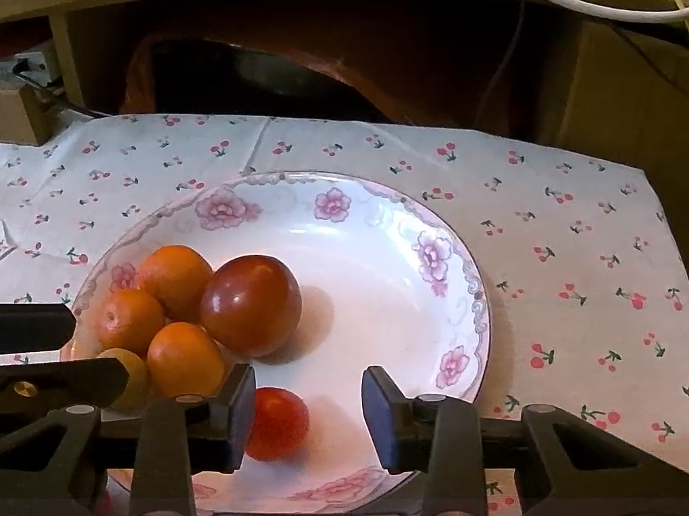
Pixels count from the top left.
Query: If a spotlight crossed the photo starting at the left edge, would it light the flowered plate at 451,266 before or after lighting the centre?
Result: after
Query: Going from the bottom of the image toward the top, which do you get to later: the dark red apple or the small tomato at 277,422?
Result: the dark red apple
